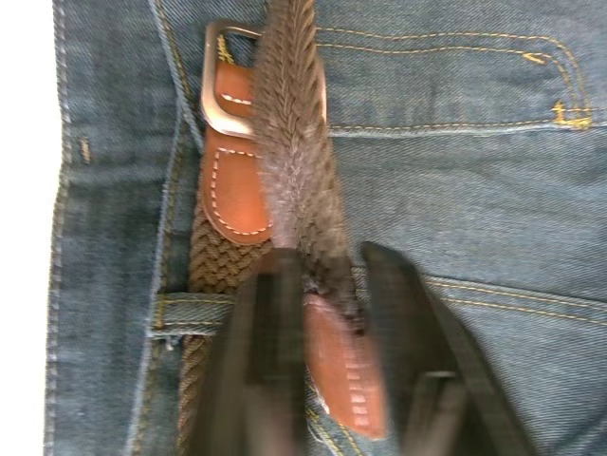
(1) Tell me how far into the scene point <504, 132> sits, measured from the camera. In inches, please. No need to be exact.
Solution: Somewhere near 7 inches.
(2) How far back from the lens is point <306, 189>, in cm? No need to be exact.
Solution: Roughly 9 centimetres.
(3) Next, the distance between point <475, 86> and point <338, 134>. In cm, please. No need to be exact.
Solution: Close to 7 centimetres.
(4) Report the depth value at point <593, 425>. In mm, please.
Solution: Depth: 163 millimetres.
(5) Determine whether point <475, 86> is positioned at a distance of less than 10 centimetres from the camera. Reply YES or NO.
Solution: NO.
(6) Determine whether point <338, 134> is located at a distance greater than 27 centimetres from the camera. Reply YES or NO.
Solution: NO.
